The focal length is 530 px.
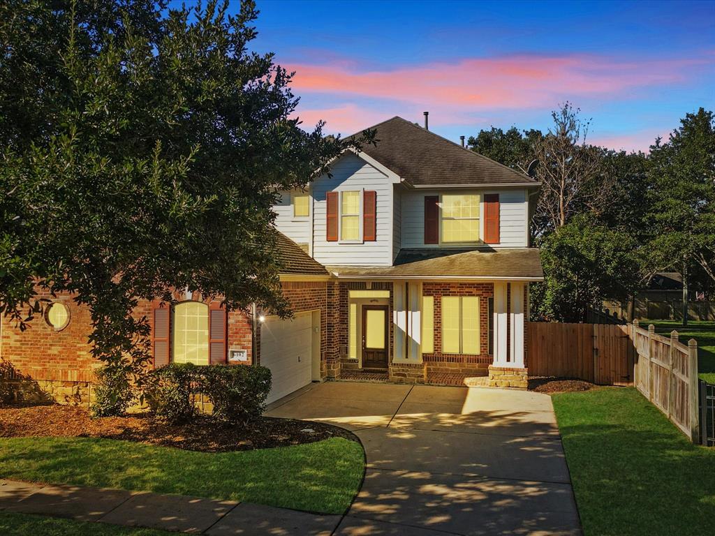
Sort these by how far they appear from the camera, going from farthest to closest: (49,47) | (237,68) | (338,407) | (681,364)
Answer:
(338,407) → (681,364) → (237,68) → (49,47)

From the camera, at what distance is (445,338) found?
56.4 feet

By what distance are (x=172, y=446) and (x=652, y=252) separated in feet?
116

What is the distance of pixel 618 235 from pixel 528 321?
29.4 ft

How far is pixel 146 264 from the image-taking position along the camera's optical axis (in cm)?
707

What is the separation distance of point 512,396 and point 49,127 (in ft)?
40.0

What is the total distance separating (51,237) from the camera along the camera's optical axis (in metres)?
5.70

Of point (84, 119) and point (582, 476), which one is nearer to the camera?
point (84, 119)

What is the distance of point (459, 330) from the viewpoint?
17.1 metres

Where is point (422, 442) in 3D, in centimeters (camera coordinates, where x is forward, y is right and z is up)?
(997, 122, -327)

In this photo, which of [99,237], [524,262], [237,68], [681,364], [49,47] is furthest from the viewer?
[524,262]

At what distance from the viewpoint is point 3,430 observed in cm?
1024

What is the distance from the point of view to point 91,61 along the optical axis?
6.95 meters

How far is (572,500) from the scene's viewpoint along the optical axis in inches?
285

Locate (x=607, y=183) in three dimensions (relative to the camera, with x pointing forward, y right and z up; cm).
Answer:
(3756, 1759, 598)

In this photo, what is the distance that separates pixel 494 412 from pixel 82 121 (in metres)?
10.4

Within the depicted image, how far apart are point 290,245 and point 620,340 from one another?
10.1m

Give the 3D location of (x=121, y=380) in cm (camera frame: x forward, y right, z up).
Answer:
(952, -422, -200)

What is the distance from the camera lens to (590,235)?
22.2 m

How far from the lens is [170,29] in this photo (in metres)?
8.08

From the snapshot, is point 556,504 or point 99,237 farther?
point 556,504

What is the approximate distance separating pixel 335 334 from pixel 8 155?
1192 cm

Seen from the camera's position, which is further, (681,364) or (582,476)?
(681,364)
